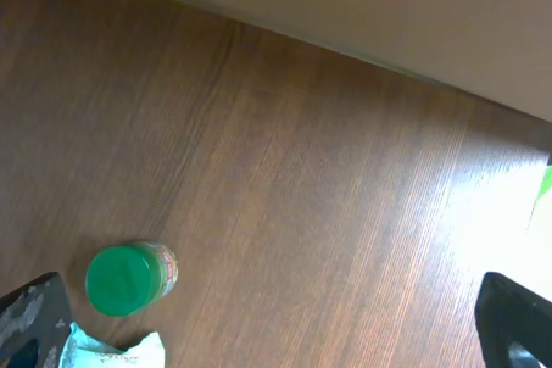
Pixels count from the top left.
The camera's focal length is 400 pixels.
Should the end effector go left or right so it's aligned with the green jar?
left
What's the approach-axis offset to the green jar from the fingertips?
about 21.9 centimetres
